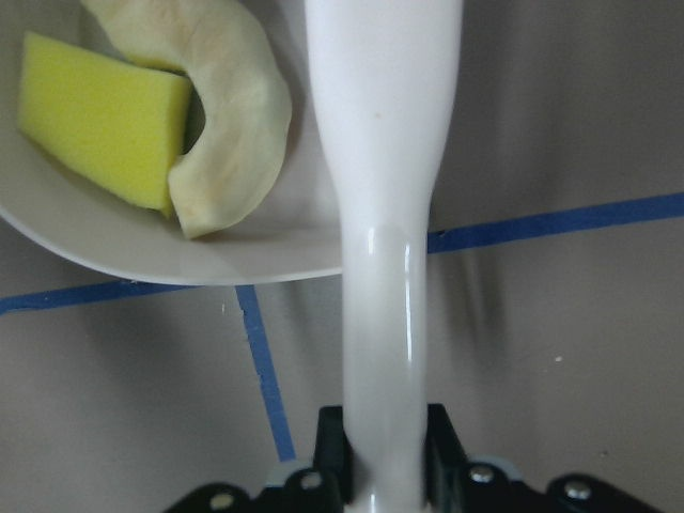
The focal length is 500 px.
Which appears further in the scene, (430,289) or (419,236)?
(430,289)

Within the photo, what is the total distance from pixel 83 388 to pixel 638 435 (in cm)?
29.0

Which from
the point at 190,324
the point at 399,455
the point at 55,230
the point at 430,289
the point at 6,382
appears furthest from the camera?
the point at 6,382

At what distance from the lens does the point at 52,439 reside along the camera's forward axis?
295 mm

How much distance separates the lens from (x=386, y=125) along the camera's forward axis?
130 millimetres

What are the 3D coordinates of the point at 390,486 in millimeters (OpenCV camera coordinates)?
(13, 62, 133)

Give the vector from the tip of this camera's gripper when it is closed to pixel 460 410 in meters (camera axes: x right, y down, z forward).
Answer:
(0.045, 0.018, 0.085)

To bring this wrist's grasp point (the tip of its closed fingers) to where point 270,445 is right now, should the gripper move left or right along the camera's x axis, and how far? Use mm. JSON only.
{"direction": "left", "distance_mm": 52}

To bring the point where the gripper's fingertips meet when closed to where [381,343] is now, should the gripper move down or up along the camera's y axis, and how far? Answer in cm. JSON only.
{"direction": "up", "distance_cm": 3.5}

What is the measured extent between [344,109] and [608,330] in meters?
0.164

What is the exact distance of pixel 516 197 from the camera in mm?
210

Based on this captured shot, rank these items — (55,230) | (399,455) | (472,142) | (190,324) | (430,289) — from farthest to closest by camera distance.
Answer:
(190,324), (430,289), (472,142), (55,230), (399,455)

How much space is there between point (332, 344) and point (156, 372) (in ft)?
0.329

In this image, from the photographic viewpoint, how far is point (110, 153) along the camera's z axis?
0.653ft

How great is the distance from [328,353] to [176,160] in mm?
115

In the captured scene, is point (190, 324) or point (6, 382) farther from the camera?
point (6, 382)

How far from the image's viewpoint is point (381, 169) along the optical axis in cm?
13.3

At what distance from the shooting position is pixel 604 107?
0.194 meters

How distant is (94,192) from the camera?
209 mm

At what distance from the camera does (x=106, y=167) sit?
20.1cm

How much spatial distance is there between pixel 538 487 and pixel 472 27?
0.720 ft

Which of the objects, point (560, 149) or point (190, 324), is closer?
point (560, 149)

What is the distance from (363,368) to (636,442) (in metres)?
0.176

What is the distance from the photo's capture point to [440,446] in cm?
13.1

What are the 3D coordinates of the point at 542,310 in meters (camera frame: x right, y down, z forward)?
(0.089, 0.024, 0.223)

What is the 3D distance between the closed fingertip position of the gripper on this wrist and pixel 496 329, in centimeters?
9.4

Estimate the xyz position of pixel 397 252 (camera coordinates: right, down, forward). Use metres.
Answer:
(0.015, -0.001, 0.135)
